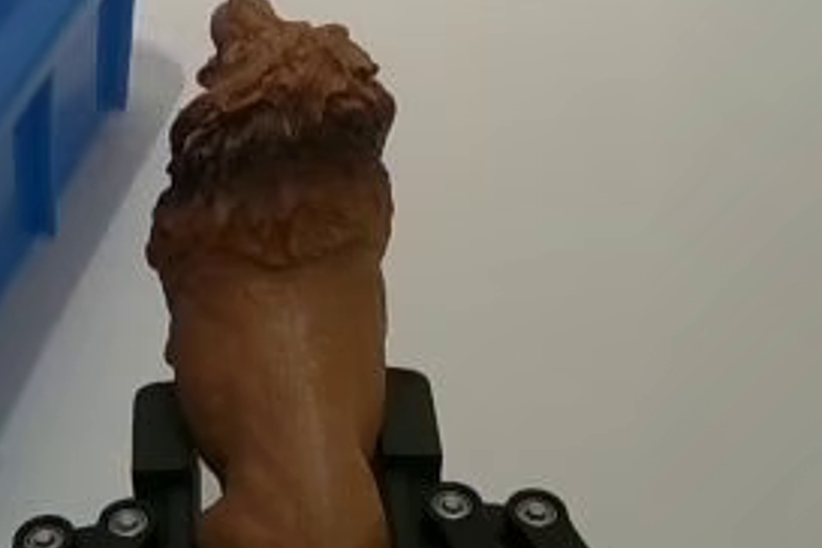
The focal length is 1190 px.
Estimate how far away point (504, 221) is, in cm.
29.6
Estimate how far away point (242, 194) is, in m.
0.16
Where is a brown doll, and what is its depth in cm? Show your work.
Pixel: (275, 209)
Opposite edges: (169, 321), (383, 323)
Size in the image = √((383 - 169)² + (323 - 321)²) = 214 px
Real size ≈ 2.9 cm
Depth = focal length · real size / size in the image = 1190 · 2.9 / 214 = 16.1 cm
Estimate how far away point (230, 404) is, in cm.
15.3
